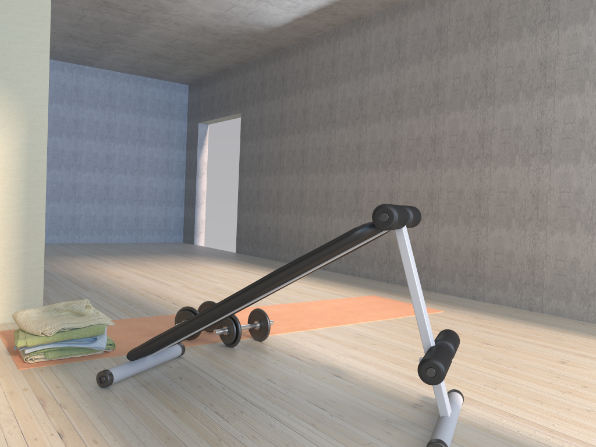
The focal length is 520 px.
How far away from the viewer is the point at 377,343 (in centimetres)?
281

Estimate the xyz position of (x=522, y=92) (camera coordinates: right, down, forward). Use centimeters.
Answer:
(176, -102, 404)

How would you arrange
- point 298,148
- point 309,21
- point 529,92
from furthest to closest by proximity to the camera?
point 298,148
point 309,21
point 529,92

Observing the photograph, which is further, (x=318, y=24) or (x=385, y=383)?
(x=318, y=24)

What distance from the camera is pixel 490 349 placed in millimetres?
2791

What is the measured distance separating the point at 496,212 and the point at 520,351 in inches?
66.6

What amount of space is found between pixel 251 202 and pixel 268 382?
528 centimetres

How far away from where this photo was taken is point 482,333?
3164mm

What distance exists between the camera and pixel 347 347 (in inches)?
106

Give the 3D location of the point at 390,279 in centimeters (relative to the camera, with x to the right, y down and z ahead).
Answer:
(92, 56, 514)

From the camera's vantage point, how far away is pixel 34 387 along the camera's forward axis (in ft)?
6.41

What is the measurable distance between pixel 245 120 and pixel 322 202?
2166 millimetres

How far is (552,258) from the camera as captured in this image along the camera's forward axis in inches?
151

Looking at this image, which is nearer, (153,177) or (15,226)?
(15,226)

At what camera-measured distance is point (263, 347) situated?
264cm

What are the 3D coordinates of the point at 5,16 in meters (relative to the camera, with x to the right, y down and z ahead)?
(-1.60, -1.13, 2.83)

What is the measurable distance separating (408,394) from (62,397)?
4.29ft

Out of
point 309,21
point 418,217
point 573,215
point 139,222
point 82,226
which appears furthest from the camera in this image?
point 139,222

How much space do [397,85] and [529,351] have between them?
10.2 ft

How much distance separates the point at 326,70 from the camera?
5994mm

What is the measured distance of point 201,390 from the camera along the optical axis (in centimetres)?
200

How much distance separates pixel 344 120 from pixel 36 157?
3505 millimetres

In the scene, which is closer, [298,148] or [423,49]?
[423,49]
